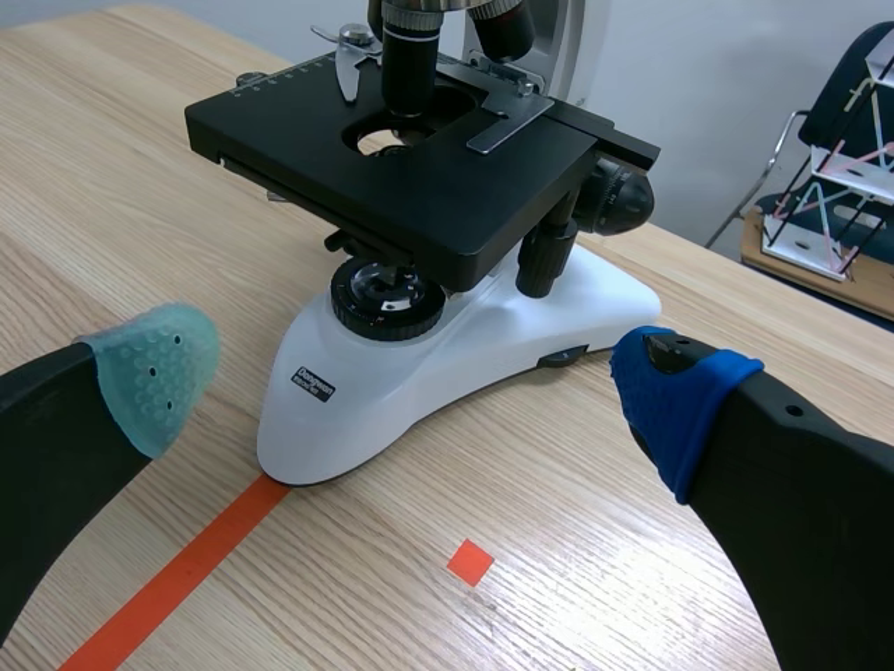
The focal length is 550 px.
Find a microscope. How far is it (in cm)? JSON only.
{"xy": [377, 348], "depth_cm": 29.7}
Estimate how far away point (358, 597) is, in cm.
27.8
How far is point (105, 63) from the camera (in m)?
0.612
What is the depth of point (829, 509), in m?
0.069
